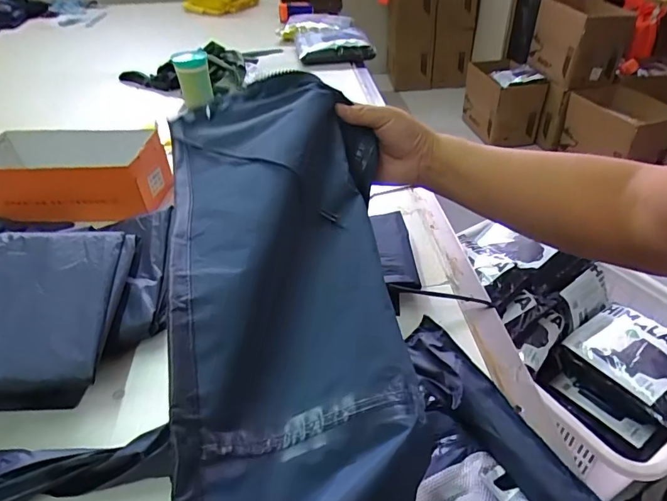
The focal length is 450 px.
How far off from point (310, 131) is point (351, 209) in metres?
0.08

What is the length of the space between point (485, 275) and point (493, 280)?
3.4cm

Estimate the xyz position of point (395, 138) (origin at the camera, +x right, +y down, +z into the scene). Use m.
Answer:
(0.064, -0.115, 0.461)

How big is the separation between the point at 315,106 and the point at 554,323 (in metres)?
1.22

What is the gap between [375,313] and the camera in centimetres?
29.5

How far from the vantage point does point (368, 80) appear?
4.318 ft

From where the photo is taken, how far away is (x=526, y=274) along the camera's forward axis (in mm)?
1280

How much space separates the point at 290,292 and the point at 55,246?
0.54 meters

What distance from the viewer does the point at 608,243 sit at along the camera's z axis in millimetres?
398

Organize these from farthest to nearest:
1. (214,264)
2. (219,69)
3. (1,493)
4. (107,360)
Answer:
(219,69) → (107,360) → (1,493) → (214,264)

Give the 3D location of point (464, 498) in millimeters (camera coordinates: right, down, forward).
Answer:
(131, 247, 441)

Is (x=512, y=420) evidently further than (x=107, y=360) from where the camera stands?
No

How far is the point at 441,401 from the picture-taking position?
0.53 metres

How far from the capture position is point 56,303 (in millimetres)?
602

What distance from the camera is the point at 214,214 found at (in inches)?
11.95

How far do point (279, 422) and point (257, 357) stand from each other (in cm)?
3.6

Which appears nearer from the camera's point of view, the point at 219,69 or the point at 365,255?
the point at 365,255

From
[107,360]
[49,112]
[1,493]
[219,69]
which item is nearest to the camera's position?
[1,493]

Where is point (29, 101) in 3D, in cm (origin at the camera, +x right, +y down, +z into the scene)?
(-95.9, -47.3, 149.6)

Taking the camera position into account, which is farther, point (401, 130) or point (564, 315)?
point (564, 315)

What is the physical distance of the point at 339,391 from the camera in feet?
0.83

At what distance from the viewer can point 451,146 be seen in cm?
46.4

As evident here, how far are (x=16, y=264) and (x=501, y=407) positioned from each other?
64.0 cm
